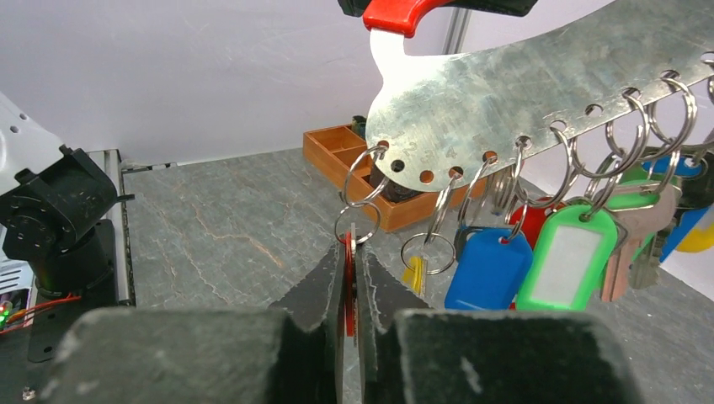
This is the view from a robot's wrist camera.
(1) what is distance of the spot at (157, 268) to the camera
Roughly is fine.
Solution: 0.44 metres
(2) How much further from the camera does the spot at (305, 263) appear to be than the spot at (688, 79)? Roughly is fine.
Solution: 0.39 metres
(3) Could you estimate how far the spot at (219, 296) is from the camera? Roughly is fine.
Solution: 0.42 metres
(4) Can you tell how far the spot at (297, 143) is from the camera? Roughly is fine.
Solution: 0.81 metres
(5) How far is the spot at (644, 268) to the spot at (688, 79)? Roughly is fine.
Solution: 0.06 metres
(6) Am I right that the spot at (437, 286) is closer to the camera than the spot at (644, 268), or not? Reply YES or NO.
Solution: NO
